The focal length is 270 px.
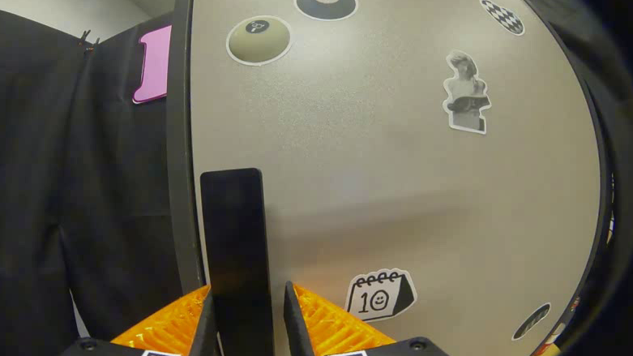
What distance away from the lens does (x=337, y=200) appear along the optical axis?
15.2cm

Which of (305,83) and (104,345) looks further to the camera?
(305,83)

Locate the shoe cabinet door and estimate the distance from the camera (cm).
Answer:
(382, 146), 15.4 cm

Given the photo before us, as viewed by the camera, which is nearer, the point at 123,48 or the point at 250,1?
the point at 250,1

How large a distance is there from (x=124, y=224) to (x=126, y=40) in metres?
0.746

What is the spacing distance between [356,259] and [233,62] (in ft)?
0.543

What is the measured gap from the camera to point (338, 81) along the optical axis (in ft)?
0.515

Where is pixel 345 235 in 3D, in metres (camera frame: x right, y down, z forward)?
(0.018, 0.038, 0.151)

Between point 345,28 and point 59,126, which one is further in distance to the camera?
point 59,126

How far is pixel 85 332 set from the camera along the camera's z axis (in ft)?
1.450

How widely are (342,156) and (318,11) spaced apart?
126 millimetres

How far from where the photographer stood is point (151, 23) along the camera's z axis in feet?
2.105

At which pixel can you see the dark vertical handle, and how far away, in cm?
(236, 268), 12.3 cm

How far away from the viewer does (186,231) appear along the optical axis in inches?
5.72

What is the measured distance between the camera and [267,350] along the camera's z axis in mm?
123

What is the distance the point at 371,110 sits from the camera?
0.155 m

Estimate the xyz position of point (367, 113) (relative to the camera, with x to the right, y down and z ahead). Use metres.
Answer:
(0.032, -0.044, 0.155)

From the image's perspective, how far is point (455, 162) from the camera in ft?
0.499

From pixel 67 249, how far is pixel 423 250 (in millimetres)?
899
